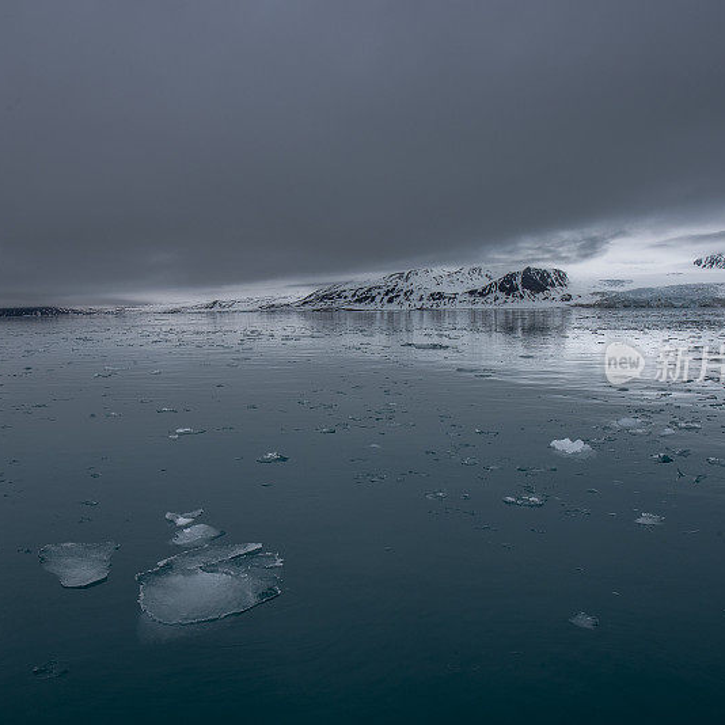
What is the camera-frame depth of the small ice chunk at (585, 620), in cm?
479.3
